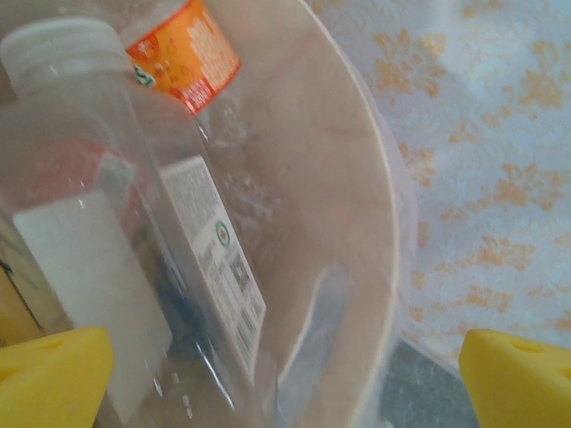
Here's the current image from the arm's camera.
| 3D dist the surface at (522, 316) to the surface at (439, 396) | 21.0 cm |
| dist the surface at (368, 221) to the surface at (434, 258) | 27.5 cm |
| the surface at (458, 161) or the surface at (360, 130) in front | the surface at (360, 130) |
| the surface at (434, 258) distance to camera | 39.2 cm |
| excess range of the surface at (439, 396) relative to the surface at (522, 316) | 12.8 cm |
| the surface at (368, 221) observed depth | 15.5 cm |
